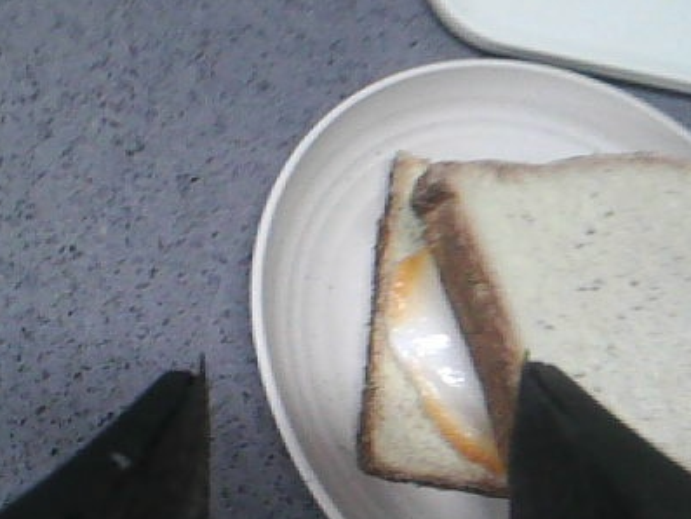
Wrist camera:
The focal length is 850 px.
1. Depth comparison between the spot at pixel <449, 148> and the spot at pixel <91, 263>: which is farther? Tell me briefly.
That would be the spot at pixel <449, 148>.
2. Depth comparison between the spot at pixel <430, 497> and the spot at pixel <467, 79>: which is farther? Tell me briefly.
That would be the spot at pixel <467, 79>.
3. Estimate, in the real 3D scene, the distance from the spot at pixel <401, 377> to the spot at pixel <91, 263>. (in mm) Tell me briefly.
About 102mm.
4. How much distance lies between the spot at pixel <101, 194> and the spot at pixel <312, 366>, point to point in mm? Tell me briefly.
Approximately 88mm.
